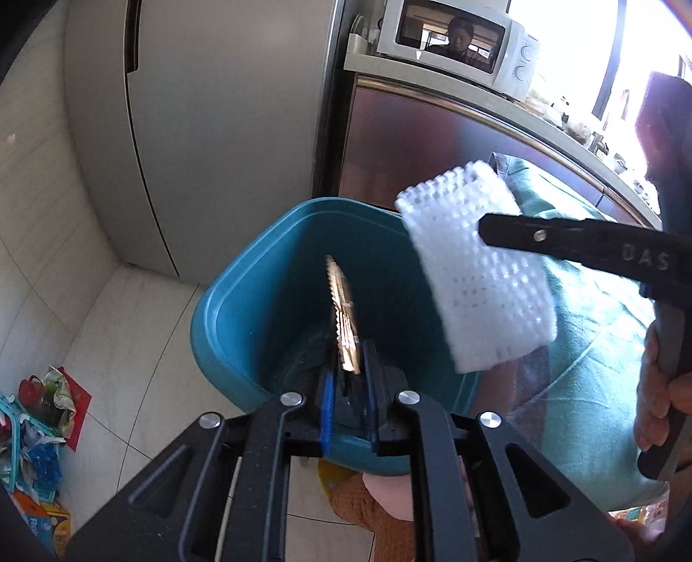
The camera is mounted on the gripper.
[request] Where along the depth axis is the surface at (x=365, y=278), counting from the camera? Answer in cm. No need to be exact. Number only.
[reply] 25
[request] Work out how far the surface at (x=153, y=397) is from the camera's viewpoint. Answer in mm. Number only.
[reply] 638
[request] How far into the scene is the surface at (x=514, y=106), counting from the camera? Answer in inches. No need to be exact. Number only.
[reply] 15
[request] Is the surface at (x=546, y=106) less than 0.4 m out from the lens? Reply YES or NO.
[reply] NO.
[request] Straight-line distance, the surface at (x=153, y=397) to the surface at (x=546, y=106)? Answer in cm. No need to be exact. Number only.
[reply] 163
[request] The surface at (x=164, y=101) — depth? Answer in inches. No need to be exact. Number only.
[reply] 15
